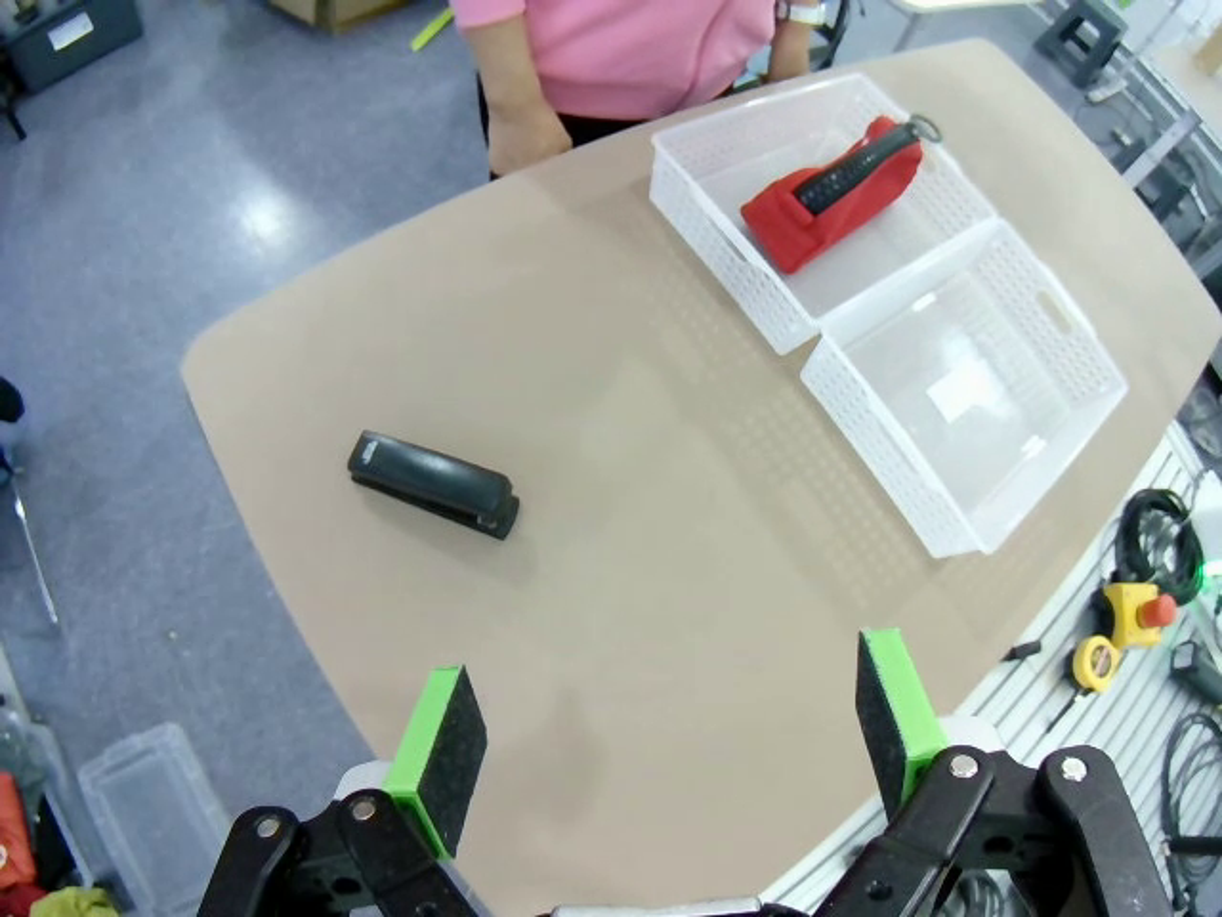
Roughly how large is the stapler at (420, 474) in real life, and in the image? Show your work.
Real size ≈ 12.1 cm
Edges: (353, 448), (516, 513)
Size in the image = √((516 - 353)² + (513 - 448)²) = 175 px
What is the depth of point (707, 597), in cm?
49.4
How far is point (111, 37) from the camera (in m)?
1.664
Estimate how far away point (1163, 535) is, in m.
0.735
